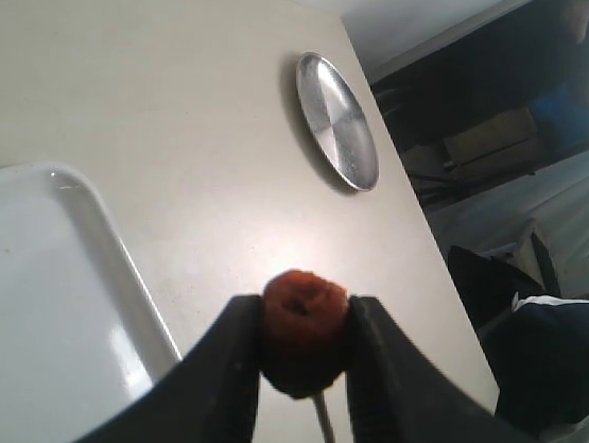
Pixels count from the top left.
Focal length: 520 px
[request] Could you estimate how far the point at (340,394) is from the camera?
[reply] approx. 49.2 cm
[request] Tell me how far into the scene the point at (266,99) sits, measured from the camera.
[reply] approx. 56.9 cm
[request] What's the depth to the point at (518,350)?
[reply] approx. 90.7 cm
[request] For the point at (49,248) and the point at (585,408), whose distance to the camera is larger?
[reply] the point at (585,408)
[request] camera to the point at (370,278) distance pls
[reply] approx. 63.0 cm
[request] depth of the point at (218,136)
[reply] approx. 47.0 cm
